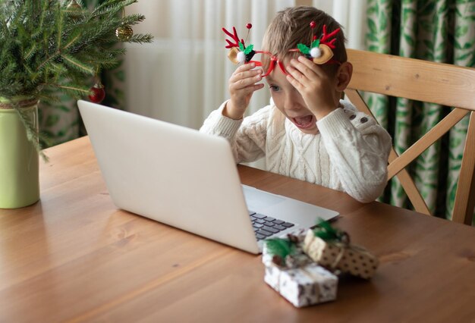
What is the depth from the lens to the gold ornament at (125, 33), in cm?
224.1
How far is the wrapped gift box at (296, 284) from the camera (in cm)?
185.3
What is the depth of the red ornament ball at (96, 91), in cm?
240.5
